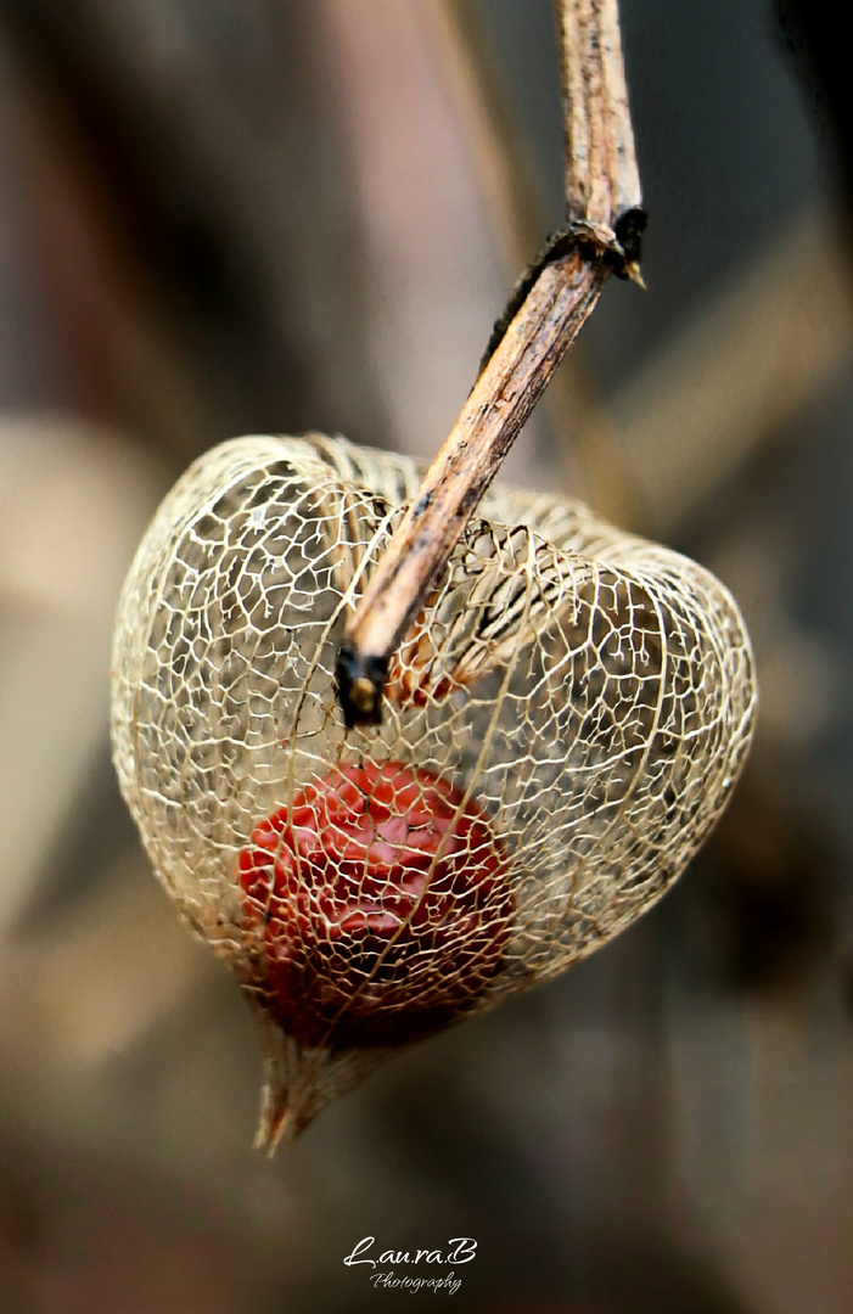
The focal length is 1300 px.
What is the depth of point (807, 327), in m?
0.115
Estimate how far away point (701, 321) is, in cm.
11.7
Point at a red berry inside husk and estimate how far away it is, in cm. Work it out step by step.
Pixel: (376, 907)
Edge pixels: (344, 1046), (408, 768)
Size in pixels = √((408 - 344)² + (1046 - 768)²) = 285 px
Physical size ≈ 1.8 cm
Distance from the camera = focal length × physical size / size in pixels = 1300 × 1.8 / 285 = 8.2 cm
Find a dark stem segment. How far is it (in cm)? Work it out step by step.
Pixel: (464, 469)
Edge pixels: (346, 720), (590, 235)
Size in pixels = √((590 - 346)² + (720 - 235)²) = 543 px
Physical size ≈ 3.0 cm
Distance from the camera = focal length × physical size / size in pixels = 1300 × 3.0 / 543 = 7.2 cm
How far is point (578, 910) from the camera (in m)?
0.086
